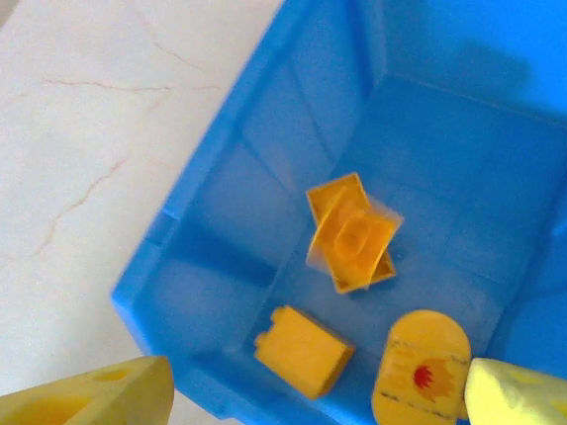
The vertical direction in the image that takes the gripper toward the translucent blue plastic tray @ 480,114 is up.
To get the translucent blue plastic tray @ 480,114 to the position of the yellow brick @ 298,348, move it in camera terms 109 mm to the left, 131 mm down and 40 mm back.
